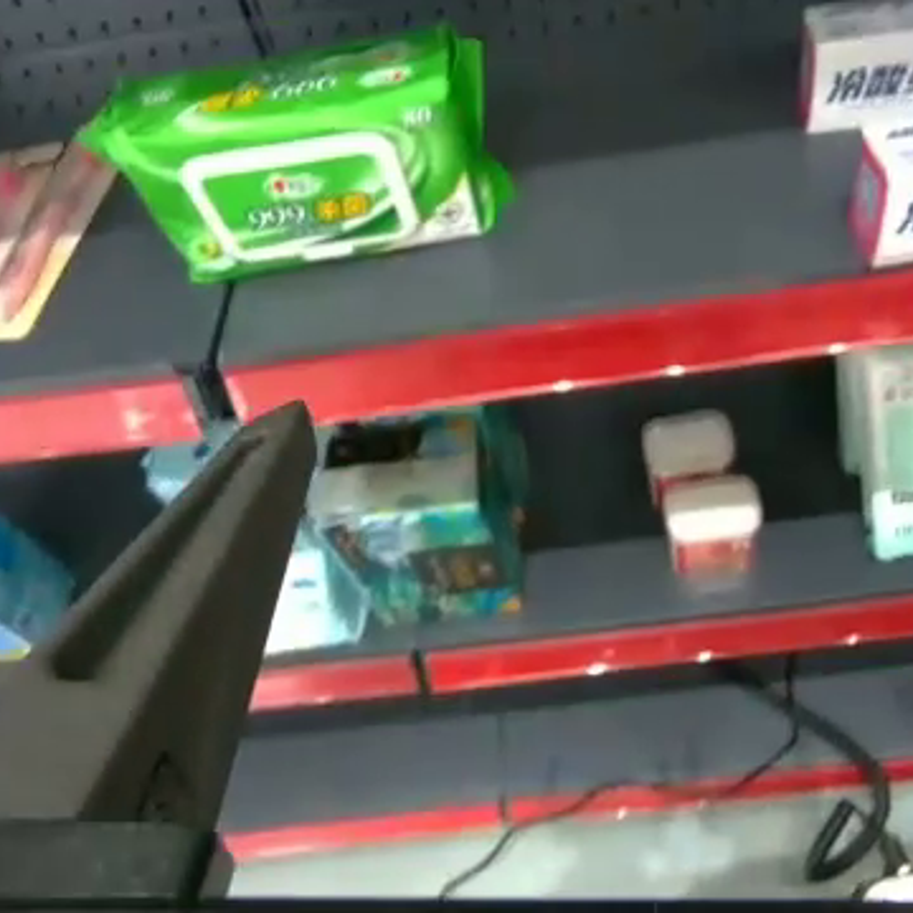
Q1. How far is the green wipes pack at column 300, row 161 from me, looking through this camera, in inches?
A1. 16.9 in

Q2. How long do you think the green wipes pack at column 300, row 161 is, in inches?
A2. 7.3 in

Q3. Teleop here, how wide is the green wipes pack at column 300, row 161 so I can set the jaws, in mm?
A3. 107 mm

